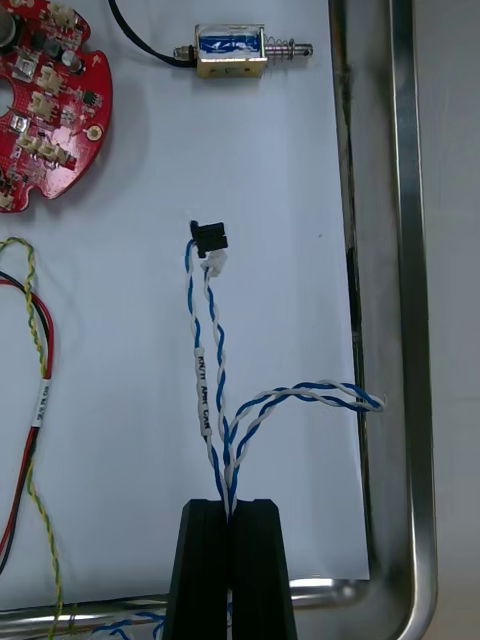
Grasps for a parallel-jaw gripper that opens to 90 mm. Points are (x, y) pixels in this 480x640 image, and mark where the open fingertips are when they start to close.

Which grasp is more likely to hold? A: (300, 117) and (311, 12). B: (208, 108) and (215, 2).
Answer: B

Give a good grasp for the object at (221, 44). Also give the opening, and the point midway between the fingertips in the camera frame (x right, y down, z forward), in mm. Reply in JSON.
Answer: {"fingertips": [[227, 12], [231, 99]], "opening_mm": 38, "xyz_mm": [-1, -118, 175]}

